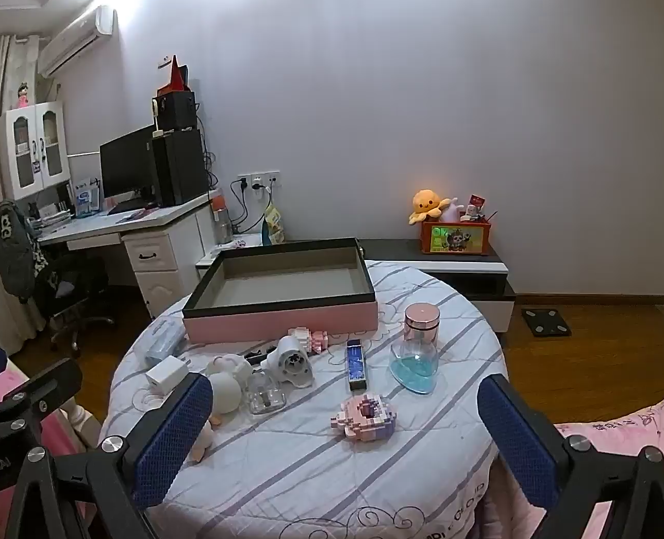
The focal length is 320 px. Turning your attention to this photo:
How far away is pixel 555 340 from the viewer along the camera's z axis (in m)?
1.348

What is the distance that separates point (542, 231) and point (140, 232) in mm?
2060

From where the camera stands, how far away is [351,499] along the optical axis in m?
0.216

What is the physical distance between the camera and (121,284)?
216.5 cm

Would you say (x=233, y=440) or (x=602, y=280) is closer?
(x=233, y=440)

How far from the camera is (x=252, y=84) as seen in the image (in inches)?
56.56

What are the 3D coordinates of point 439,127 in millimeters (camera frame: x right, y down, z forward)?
(520, -706, 1393)

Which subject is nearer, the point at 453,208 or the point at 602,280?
the point at 453,208

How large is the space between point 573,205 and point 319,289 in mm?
1653

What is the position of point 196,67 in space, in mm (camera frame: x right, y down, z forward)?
(-772, -1159, 1422)

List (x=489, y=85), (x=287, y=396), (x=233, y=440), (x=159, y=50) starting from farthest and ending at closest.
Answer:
1. (x=159, y=50)
2. (x=489, y=85)
3. (x=287, y=396)
4. (x=233, y=440)

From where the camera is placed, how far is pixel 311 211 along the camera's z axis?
5.525 ft

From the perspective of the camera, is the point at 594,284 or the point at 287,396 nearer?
the point at 287,396

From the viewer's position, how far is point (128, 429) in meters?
0.285

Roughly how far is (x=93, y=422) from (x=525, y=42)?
2.318 metres

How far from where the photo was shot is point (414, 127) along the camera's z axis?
1416 millimetres

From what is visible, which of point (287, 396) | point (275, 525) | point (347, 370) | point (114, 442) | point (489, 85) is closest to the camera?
point (114, 442)

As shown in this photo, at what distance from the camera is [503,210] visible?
1495 millimetres

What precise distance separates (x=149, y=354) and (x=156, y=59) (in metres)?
1.941

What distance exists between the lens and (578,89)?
1118 millimetres

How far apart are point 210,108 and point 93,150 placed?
1.085 metres

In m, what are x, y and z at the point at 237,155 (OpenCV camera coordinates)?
(-0.519, -0.627, 1.616)

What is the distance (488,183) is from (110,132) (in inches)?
94.31
